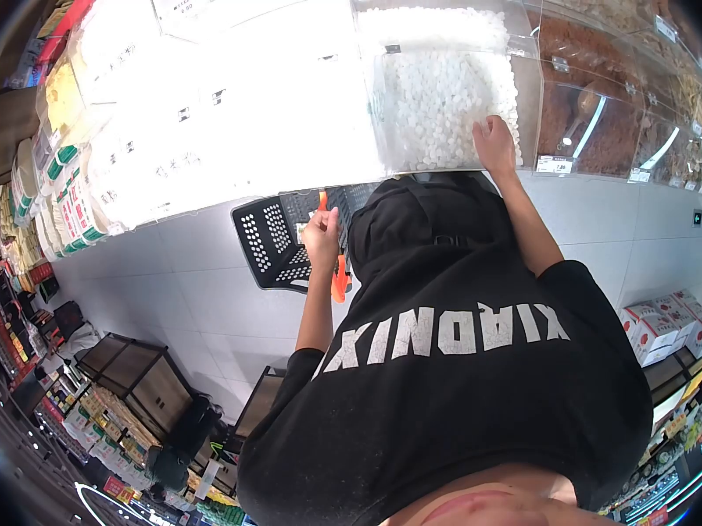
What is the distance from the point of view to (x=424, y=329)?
23.4 cm

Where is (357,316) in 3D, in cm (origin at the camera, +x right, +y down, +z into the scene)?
(0.7, 5.9, 29.5)

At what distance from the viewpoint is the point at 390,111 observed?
1.587 ft

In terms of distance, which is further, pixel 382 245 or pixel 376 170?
pixel 376 170

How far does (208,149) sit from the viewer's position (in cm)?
49.5

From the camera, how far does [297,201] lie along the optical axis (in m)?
1.429

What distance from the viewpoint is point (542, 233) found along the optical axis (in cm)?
37.2

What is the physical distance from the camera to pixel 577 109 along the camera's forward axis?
36.8cm

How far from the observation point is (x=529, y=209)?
39.7cm

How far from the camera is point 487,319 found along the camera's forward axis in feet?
0.791

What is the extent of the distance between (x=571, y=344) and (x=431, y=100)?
1.730 ft

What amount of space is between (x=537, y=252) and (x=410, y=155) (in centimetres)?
32.1

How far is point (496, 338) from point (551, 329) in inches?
2.50

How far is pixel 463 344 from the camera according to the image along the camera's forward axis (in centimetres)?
22.1

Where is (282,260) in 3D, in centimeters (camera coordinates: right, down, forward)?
(-33.4, -1.2, 129.2)

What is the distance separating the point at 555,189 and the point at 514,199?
4.135ft

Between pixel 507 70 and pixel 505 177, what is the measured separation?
274 mm

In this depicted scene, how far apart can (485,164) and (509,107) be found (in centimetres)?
18.7

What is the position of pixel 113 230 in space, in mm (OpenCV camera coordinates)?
(-894, -123, 715)
